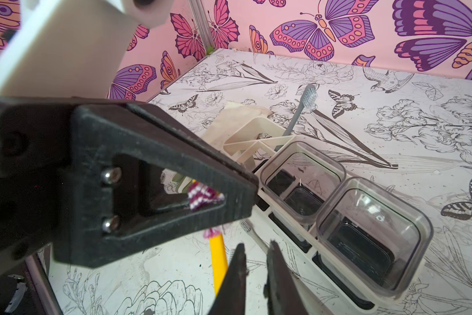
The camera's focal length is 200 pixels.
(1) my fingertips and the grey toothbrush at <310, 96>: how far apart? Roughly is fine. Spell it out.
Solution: fifteen centimetres
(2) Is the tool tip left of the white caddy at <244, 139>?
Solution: nope
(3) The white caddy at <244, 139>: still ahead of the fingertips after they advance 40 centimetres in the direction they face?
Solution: nope
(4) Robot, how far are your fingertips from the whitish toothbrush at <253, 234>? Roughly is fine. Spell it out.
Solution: twenty-one centimetres
